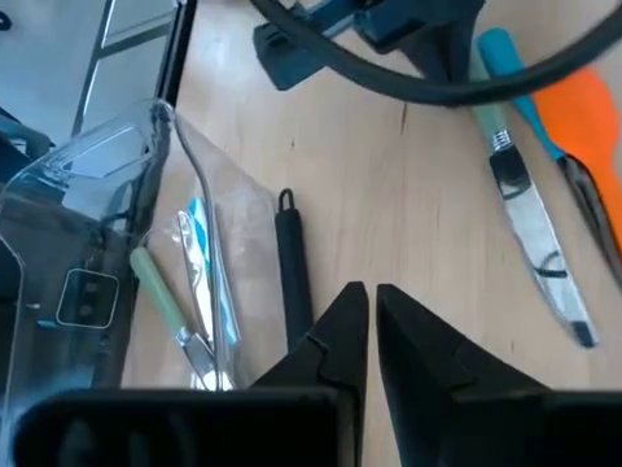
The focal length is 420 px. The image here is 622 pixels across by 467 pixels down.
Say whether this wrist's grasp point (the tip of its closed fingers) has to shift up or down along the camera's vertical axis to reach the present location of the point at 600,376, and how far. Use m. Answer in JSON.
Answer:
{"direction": "down", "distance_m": 0.051}

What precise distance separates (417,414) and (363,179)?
0.225m

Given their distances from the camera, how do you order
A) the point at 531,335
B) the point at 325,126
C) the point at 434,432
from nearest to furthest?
the point at 434,432 < the point at 531,335 < the point at 325,126

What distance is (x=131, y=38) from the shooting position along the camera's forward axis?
2.121m

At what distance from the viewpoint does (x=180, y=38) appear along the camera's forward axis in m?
0.442

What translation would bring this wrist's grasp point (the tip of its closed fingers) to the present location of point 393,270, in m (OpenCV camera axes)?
(0.035, 0.005, 0.151)

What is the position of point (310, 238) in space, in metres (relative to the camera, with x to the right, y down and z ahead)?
(0.000, 0.003, 0.295)

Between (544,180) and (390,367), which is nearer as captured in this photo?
(390,367)

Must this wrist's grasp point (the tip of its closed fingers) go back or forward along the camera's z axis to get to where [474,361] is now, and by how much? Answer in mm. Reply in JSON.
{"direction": "back", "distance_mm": 43}

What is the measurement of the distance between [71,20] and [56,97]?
1.768 ft

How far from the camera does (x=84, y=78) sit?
2224mm

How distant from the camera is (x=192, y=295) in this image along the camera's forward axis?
328 mm

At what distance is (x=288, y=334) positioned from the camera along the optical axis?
26.5 cm

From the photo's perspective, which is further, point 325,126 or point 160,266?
point 160,266

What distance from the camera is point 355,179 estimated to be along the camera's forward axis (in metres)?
0.290

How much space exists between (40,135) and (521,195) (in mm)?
1467

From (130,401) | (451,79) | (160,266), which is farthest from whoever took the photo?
(160,266)

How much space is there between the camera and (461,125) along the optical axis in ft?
0.862

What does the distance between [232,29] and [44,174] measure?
0.213 metres

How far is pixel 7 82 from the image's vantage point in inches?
105.23

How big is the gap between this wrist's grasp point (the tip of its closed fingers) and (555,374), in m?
0.151

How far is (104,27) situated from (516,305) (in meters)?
2.644

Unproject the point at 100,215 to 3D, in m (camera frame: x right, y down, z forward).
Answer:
(-0.181, -0.015, 0.373)

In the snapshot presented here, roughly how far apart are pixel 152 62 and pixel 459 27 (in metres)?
2.036

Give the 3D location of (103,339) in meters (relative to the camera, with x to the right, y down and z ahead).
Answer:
(-0.167, 0.085, 0.349)

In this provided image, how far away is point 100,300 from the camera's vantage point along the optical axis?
34.9cm

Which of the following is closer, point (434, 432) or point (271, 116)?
point (434, 432)
